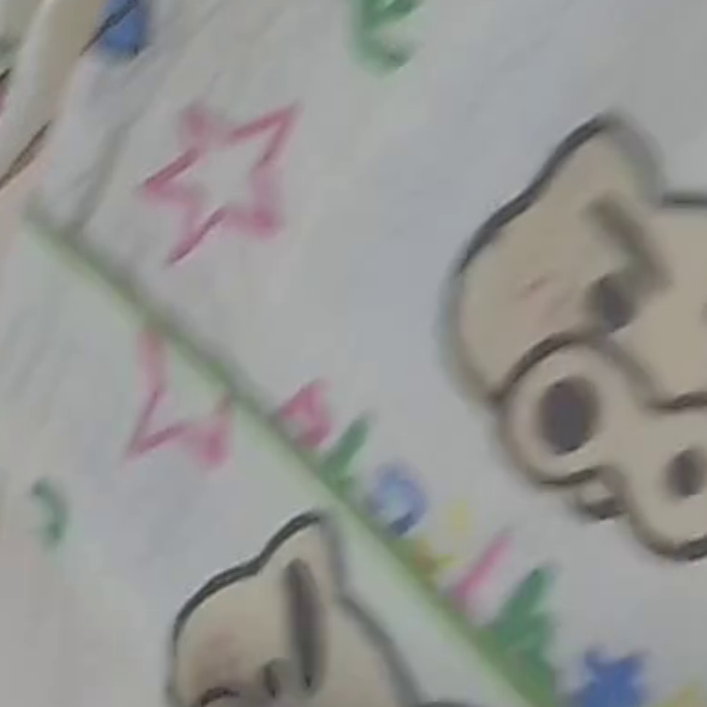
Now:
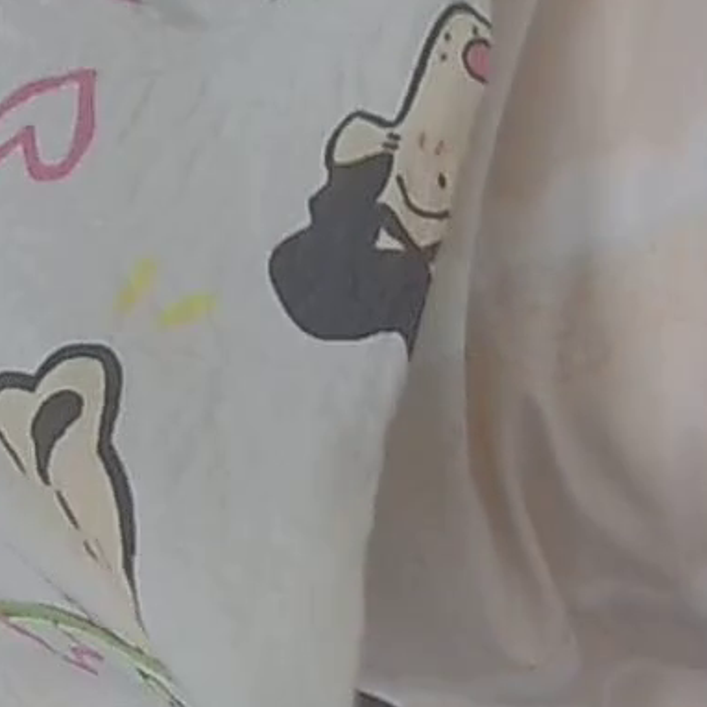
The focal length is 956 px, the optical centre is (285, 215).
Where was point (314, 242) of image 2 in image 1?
moved
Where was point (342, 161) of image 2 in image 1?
moved
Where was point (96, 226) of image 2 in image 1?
moved
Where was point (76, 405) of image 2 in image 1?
moved
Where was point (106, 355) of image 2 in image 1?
moved
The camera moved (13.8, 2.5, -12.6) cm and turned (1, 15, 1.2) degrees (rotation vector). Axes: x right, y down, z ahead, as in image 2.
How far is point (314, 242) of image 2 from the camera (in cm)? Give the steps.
Same point in image 1: it moved, so can't triangulate
Depth ≈ 10.7 cm
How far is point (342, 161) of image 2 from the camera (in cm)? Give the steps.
Same point in image 1: it moved, so can't triangulate
Depth ≈ 11.3 cm
